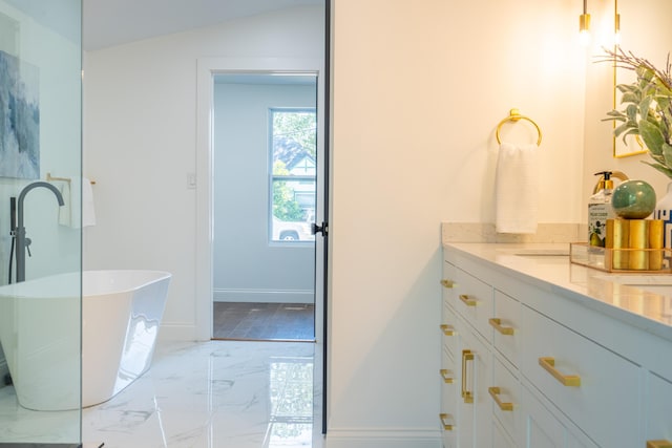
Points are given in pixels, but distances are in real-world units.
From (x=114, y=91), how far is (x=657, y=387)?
3934 millimetres

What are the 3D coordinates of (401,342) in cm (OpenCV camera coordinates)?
(26, 47, 200)

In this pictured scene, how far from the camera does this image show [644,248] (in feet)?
3.78

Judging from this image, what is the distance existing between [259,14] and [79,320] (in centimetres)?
264

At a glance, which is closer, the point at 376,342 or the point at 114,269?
the point at 376,342

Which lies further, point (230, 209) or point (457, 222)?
point (230, 209)

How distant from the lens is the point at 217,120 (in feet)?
17.3

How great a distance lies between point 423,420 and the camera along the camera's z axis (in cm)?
199

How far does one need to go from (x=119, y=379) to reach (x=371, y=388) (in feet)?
4.80

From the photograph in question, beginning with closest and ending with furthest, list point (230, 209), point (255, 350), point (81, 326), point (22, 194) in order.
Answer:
1. point (22, 194)
2. point (81, 326)
3. point (255, 350)
4. point (230, 209)

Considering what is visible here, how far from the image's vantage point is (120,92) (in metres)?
3.76

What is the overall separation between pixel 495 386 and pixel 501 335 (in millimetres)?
146

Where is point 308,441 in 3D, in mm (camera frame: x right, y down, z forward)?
(-119, 929, 2148)

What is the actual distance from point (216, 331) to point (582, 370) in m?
3.65

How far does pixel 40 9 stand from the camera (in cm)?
174

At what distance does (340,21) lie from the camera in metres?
1.97

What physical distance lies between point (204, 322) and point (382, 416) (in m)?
2.10

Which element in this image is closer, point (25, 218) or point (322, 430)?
point (25, 218)

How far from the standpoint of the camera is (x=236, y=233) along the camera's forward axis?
533cm

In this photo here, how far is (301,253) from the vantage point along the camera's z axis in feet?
17.4

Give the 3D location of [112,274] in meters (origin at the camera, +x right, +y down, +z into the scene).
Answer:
(-1.47, 0.33, 3.32)

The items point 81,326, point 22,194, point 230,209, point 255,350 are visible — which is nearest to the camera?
point 22,194

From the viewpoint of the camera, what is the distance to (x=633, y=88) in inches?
47.4
